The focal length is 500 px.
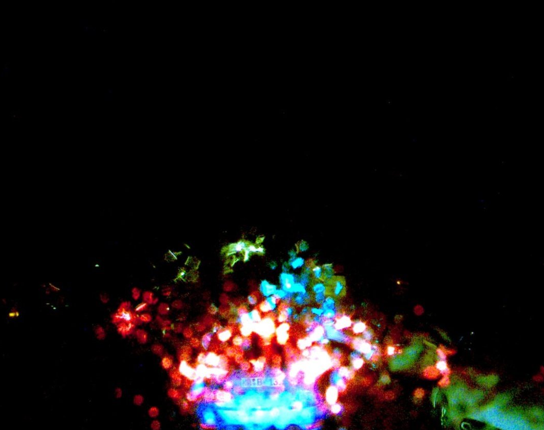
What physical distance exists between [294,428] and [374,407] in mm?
3747

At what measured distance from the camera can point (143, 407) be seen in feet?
29.5

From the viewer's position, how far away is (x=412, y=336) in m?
10.3

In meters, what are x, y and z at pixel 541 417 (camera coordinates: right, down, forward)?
(1.96, 1.42, 3.37)

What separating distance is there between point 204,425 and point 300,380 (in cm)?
118

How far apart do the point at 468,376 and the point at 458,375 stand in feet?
1.11

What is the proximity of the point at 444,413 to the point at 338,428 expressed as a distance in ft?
4.74

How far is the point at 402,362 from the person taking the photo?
10209mm

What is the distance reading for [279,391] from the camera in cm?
529

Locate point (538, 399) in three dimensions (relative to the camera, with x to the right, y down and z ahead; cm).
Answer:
(198, 132, 346)

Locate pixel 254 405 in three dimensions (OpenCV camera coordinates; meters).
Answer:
(-0.20, 2.05, 5.26)

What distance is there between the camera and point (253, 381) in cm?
533

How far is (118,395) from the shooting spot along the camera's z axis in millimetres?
10600

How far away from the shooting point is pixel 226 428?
5.19m

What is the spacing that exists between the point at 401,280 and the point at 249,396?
144ft

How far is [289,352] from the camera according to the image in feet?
17.7

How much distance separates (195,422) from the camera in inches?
206
